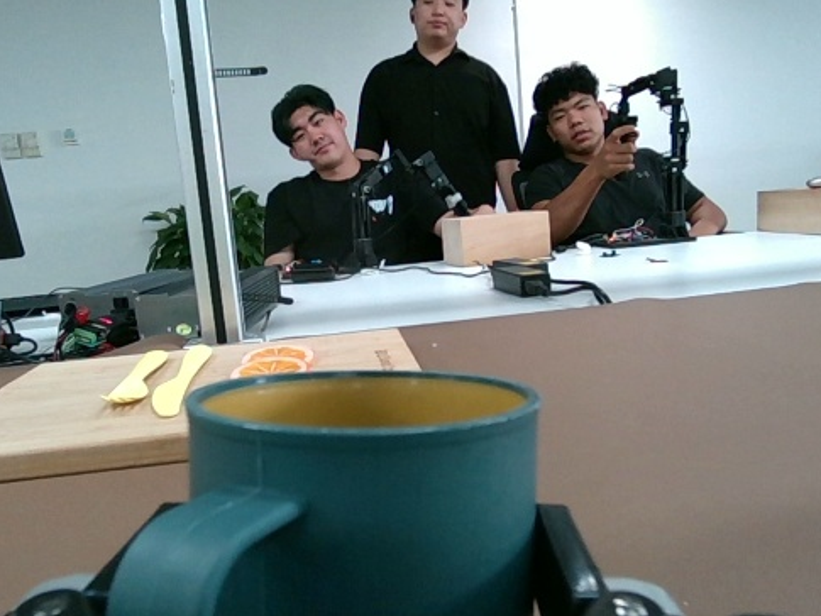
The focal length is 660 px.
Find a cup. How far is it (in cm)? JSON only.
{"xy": [344, 557], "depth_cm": 10.7}
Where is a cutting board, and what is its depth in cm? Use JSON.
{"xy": [48, 422], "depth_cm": 42.1}
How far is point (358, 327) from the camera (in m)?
0.770
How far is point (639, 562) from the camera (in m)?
0.245
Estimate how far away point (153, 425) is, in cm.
39.7
